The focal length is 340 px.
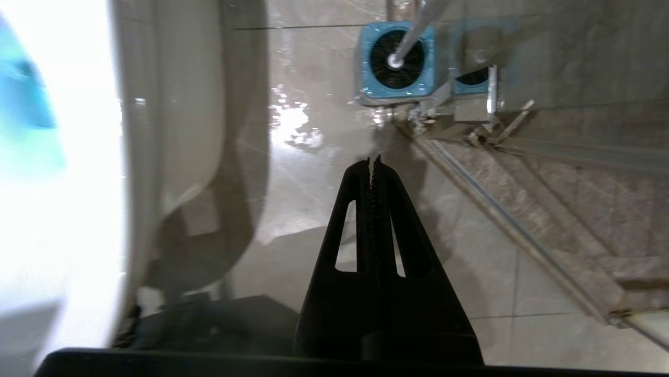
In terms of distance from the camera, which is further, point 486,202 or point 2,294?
point 486,202

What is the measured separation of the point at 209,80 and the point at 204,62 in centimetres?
4.3

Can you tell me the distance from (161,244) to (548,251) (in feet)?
2.66

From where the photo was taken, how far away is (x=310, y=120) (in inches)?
25.56

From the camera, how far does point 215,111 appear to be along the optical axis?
0.64m

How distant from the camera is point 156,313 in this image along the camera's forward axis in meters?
0.72

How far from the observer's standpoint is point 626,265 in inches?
28.18

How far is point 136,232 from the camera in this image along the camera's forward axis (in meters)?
0.27

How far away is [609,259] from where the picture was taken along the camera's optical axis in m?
0.71

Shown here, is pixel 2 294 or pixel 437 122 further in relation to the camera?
pixel 437 122

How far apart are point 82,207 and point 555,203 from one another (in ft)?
2.56

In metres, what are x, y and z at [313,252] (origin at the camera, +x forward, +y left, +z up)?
(0.718, 0.049, -0.135)

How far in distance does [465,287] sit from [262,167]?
0.51 meters

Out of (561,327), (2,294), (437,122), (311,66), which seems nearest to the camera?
(2,294)

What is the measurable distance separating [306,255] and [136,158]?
0.49 m

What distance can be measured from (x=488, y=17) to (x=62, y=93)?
65.0cm

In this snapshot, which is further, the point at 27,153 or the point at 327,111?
the point at 327,111

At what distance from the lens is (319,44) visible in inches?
24.48

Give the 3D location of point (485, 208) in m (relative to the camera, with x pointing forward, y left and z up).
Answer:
(0.687, -0.305, -0.041)

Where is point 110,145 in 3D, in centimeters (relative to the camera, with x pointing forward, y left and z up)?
(24.7, 16.8, 3.2)

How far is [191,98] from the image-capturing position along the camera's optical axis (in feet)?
1.69

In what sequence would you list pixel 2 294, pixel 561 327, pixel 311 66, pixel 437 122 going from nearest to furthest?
pixel 2 294
pixel 437 122
pixel 311 66
pixel 561 327

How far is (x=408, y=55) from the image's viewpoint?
47.5 cm
